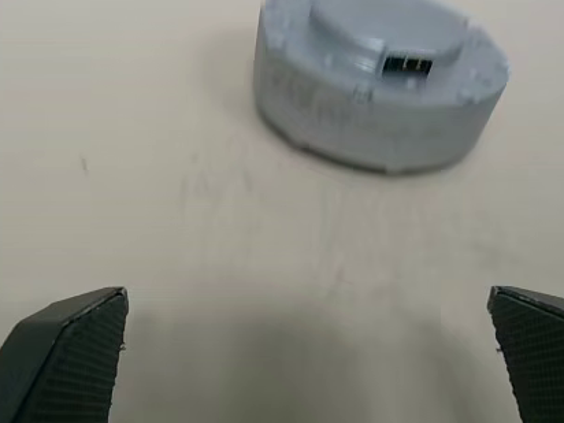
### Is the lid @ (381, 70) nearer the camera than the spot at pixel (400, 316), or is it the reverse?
Pretty sure it's the spot at pixel (400, 316).

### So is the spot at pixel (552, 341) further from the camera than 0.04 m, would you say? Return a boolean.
true

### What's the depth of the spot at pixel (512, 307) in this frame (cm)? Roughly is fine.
Close to 10 cm.

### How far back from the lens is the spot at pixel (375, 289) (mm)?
134 mm.

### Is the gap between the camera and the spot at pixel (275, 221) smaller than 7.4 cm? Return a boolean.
false

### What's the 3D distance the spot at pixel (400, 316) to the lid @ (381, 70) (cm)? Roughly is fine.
Best guess: 7 cm.

